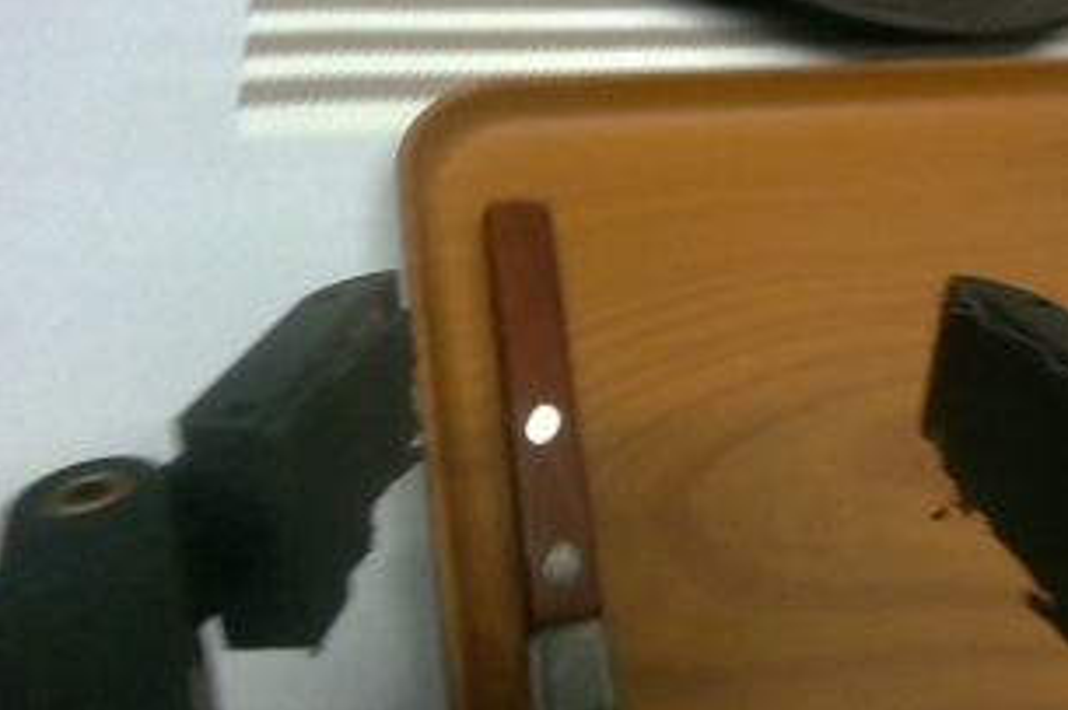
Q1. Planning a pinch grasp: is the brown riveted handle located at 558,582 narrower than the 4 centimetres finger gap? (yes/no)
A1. yes

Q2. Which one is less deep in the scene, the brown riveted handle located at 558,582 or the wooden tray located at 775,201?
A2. The brown riveted handle, by the look of it.

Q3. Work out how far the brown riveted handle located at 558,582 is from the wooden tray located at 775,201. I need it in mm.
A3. Around 120 millimetres.

